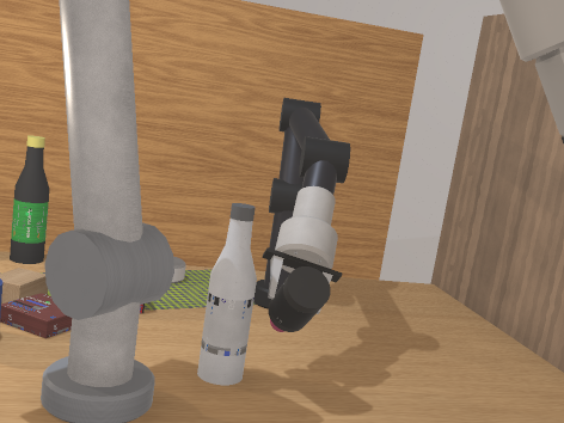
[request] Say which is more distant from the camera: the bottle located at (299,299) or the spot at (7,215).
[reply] The spot at (7,215)
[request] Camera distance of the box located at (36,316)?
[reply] Roughly 94.9 cm
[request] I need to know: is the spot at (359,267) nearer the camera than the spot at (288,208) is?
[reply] Nope
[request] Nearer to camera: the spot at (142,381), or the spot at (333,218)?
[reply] The spot at (142,381)
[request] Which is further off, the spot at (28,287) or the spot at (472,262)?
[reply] The spot at (472,262)
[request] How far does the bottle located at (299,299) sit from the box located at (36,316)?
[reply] Roughly 38.1 cm
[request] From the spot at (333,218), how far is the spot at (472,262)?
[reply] Roughly 50.0 cm
